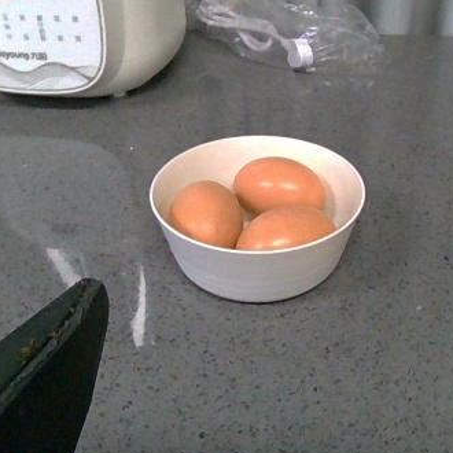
Query: Need to know: does aligning with the white bowl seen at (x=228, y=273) require a leftward move of the jaws? Reply YES or NO.
Result: YES
Query: What distance along the pointing axis separates the jaws from the white bowl? A rough figure will do.
Result: The along-axis distance from the fingertips to the white bowl works out to 13 centimeters.
Query: Euclidean distance, fingertips → the egg seen at (x=283, y=227)? A rough figure will do.
Result: Straight-line range from the fingertips to the egg seen at (x=283, y=227): 18 centimeters.
